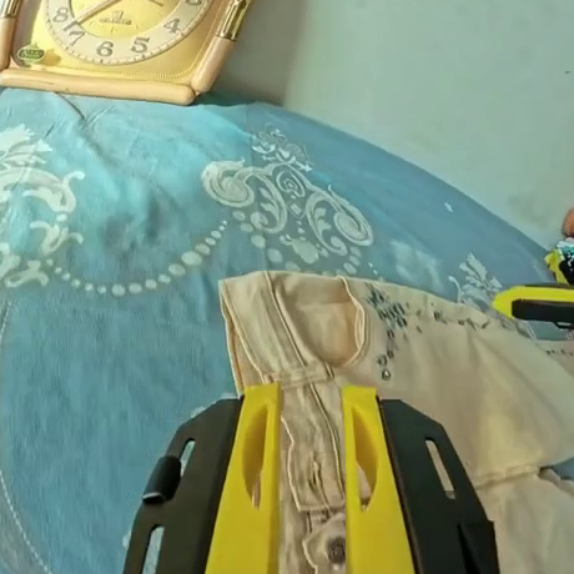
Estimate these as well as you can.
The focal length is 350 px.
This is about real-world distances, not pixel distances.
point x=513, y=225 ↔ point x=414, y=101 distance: 24 in
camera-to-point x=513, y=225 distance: 45 in
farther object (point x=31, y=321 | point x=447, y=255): point x=447, y=255
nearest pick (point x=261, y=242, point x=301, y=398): point x=301, y=398
